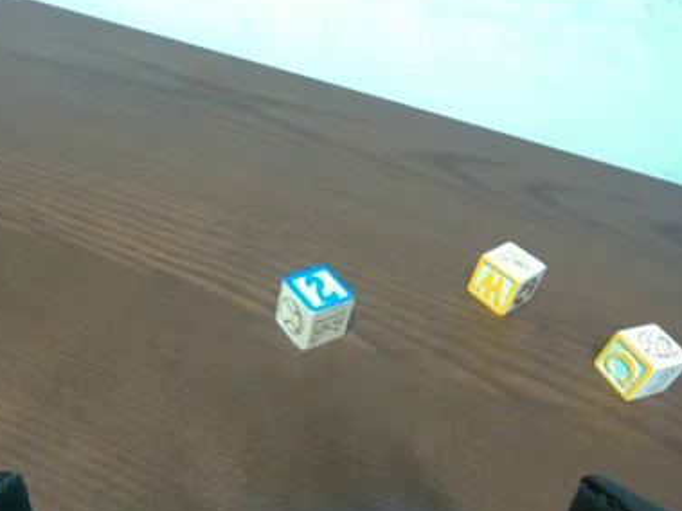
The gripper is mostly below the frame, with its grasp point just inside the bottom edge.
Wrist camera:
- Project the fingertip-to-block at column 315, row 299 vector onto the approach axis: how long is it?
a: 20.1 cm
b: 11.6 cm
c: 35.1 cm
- a
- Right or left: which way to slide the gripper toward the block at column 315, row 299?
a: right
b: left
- a
